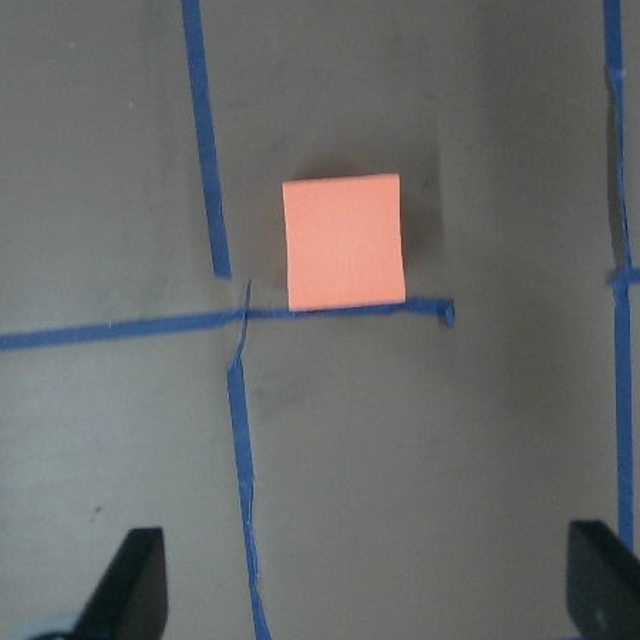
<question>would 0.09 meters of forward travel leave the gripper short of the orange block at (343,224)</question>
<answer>Yep.</answer>
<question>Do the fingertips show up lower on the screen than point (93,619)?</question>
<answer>Nope.</answer>
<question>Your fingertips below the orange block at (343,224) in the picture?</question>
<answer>Yep.</answer>
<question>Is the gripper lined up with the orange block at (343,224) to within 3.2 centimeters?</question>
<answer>Nope.</answer>
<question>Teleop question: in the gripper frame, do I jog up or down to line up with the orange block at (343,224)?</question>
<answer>Up.</answer>
